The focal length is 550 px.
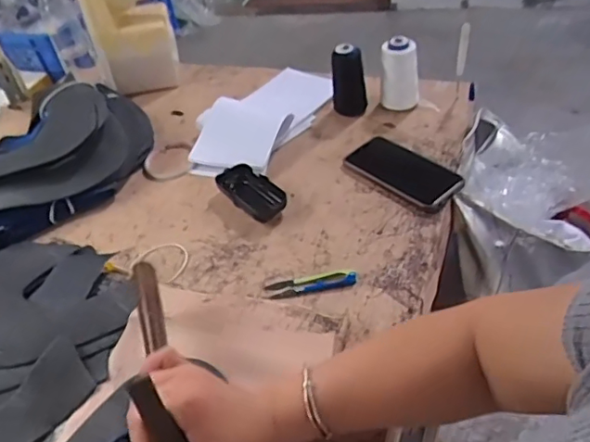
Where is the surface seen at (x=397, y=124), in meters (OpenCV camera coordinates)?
(0.151, -0.142, 0.812)

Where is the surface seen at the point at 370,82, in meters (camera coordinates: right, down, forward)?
(0.124, -0.226, 0.904)

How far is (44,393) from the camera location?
521mm

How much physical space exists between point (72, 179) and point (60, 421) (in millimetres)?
336

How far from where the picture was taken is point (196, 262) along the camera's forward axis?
662 millimetres

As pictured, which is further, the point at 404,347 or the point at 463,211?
the point at 463,211

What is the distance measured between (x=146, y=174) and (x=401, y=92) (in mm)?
392

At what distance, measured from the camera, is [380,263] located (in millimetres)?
622

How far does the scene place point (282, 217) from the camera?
701 millimetres

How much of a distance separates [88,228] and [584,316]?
23.74 inches

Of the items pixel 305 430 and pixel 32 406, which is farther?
pixel 32 406

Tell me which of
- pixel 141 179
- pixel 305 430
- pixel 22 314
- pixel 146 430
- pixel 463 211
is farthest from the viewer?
pixel 141 179

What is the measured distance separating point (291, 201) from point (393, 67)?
0.275m

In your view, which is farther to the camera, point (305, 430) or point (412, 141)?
point (412, 141)

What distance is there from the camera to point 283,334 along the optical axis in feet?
1.792

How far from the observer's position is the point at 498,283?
777 millimetres

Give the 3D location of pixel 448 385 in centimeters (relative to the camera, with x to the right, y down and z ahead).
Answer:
(11.8, 12.6, 42.4)

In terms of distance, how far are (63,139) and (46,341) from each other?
1.016 ft

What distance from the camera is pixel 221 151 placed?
2.653 feet

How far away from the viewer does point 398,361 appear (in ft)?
1.423

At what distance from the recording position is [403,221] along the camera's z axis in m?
0.666

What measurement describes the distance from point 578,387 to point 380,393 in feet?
0.490

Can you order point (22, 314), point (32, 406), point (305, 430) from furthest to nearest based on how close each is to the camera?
point (22, 314) → point (32, 406) → point (305, 430)
